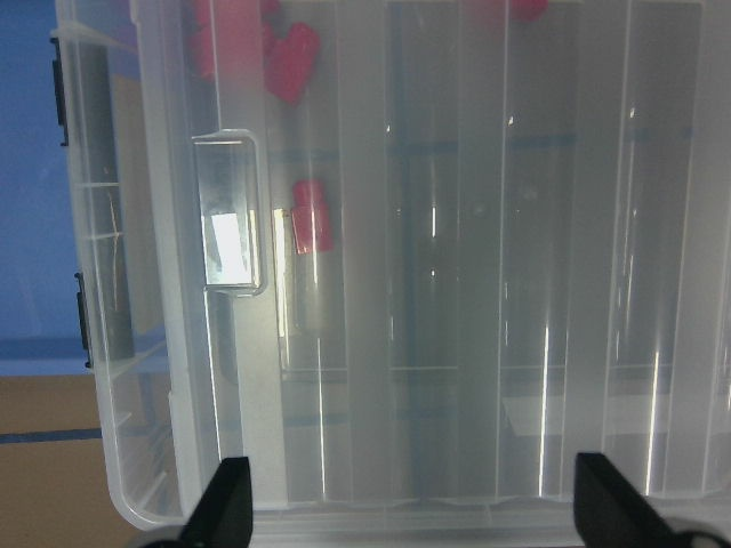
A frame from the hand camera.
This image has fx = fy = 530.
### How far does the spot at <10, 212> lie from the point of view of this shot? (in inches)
roughly 17.3 inches

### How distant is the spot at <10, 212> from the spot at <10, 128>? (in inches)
roughly 2.7 inches

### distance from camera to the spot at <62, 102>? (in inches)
roughly 10.2 inches

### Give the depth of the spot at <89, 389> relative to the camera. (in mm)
roughly 470 millimeters

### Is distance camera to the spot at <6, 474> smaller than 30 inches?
yes

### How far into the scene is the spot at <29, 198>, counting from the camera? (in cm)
roughly 43.8 centimeters

